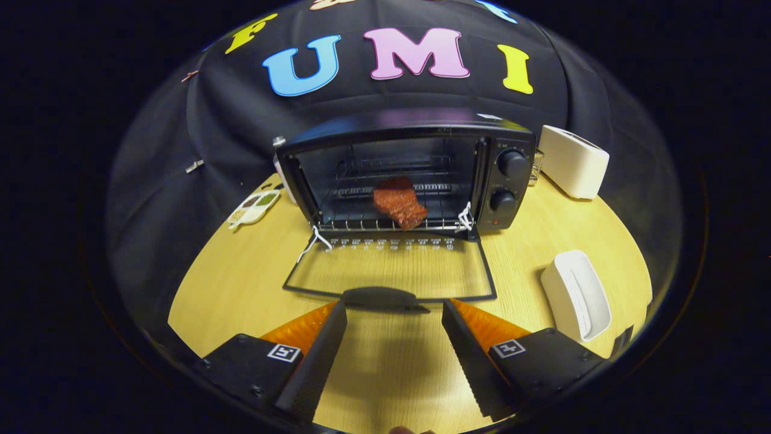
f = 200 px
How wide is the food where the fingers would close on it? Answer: That'd be about 0.05 meters.
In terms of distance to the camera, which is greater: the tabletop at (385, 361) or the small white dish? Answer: That would be the small white dish.
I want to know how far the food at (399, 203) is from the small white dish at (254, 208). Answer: About 0.43 meters.
